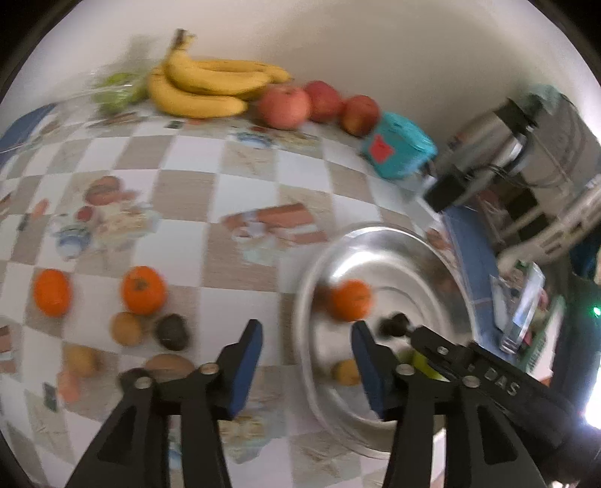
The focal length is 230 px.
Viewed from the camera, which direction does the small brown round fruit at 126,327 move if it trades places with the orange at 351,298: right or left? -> Right.
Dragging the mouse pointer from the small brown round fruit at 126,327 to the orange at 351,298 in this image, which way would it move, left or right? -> Right.
